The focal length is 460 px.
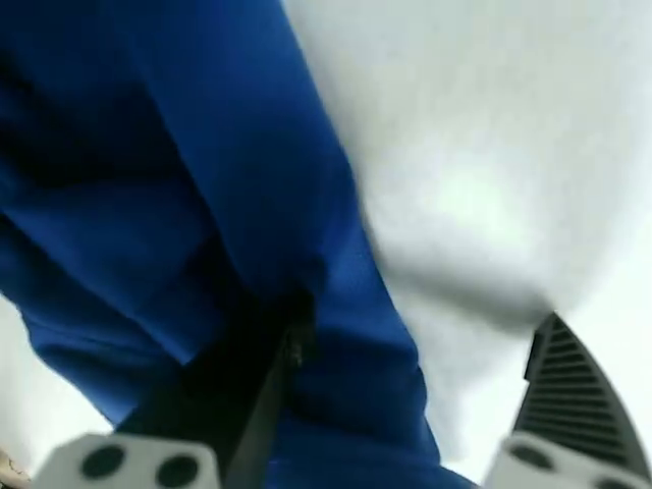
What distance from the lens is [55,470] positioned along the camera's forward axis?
6.9 cm

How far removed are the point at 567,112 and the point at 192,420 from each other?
0.303 ft

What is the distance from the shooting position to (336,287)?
0.397 feet

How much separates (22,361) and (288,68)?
158 millimetres

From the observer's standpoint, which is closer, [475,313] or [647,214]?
[647,214]

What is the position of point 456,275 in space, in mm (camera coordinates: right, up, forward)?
(35, -10, 119)

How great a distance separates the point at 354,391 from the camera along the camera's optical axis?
0.443 feet

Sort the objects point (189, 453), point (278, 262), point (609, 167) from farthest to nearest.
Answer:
point (278, 262) > point (609, 167) > point (189, 453)

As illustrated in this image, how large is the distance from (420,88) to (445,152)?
0.01m

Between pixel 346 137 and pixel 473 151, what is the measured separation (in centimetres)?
2.8

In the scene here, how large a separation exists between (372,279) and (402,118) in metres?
0.04

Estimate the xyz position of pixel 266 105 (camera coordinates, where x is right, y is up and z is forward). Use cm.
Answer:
(-1.2, 2.9, 10.1)

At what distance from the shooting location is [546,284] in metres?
0.12

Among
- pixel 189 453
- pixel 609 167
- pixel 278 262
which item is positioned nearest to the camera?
pixel 189 453

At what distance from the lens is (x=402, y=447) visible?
0.449ft

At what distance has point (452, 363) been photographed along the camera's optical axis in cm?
13.6

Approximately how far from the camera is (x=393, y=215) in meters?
0.11

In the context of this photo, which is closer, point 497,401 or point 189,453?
point 189,453

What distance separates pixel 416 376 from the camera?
135 mm

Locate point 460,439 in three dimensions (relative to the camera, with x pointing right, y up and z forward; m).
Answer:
(0.047, -0.067, 0.154)

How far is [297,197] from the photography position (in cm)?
11.1

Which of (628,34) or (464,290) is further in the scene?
(464,290)
